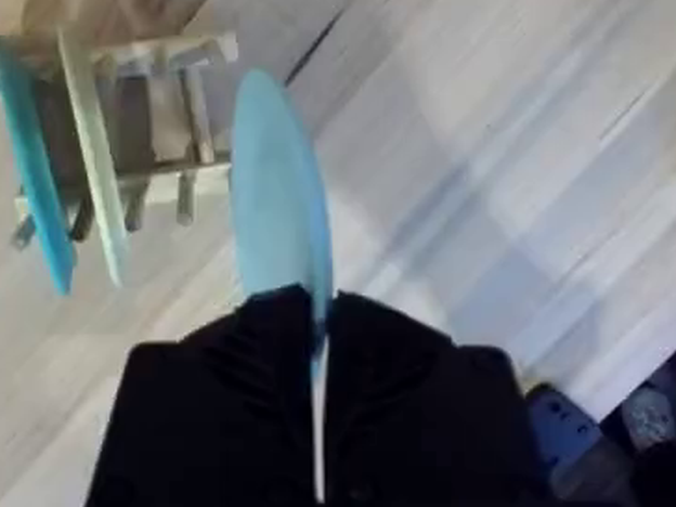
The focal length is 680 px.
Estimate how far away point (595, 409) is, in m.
0.502
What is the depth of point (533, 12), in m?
0.378
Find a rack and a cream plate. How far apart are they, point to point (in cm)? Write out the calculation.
Rack: pixel (155, 136), depth ≈ 36.5 cm
Cream plate: pixel (90, 153), depth ≈ 24.5 cm
Gap in the image plane ≈ 2.7 cm
Depth gap = 36.5 - 24.5 = 12.0 cm
Straight-line distance = √(gap in the image plane² + depth gap²) = √(2.7² + 12.0²) = 12.3 cm
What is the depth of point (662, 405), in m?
1.737
